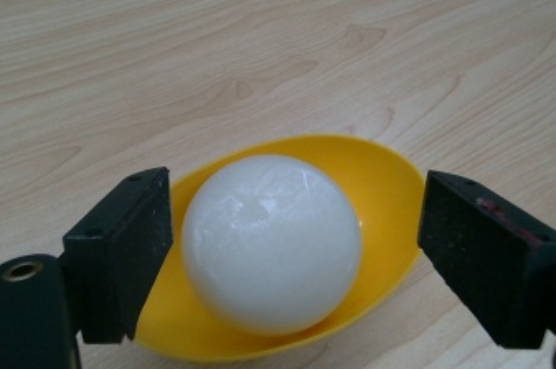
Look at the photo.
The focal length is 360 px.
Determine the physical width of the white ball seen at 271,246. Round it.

About 0.06 m

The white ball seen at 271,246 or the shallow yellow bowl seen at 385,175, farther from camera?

The shallow yellow bowl

